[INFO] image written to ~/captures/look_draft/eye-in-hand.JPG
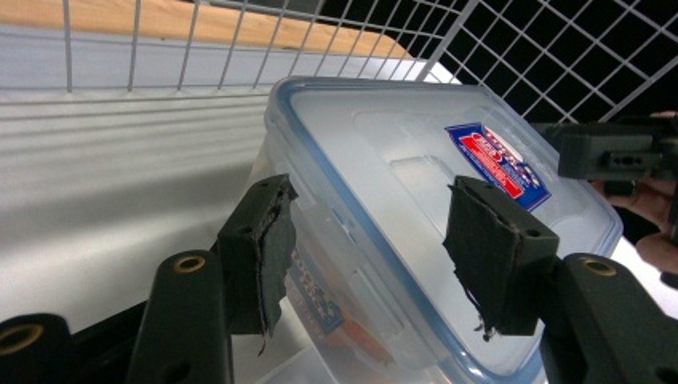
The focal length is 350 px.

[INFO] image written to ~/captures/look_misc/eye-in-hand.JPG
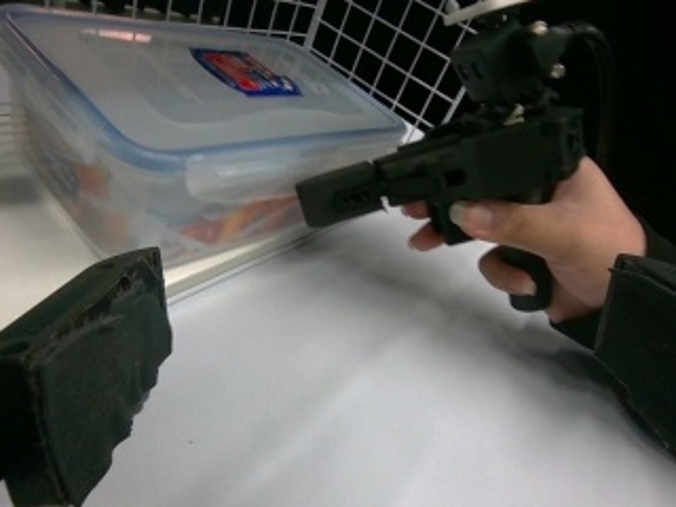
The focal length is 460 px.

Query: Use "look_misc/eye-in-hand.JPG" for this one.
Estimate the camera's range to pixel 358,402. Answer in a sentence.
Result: Its depth is about 22.0 cm.
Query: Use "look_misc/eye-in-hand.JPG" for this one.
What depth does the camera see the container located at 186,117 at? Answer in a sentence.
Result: It's roughly 19.8 cm from the lens.
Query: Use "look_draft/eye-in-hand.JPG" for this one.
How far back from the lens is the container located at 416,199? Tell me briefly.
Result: Somewhere near 11.1 cm.
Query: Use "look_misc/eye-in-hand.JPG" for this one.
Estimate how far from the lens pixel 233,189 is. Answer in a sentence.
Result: I'd estimate 20.7 cm.
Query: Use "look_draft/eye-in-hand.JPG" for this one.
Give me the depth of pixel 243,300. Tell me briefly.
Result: Somewhere near 7.4 cm.
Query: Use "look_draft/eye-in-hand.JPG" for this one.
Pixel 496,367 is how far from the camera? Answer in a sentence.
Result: The depth is 8.1 cm.
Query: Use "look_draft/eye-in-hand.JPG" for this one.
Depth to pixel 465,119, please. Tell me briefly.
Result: Depth: 18.2 cm.
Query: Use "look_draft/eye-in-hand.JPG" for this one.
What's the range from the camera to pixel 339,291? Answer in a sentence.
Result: Its depth is about 10.2 cm.
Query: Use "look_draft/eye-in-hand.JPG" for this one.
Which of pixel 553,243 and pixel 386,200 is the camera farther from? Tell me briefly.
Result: Pixel 386,200, by depth.
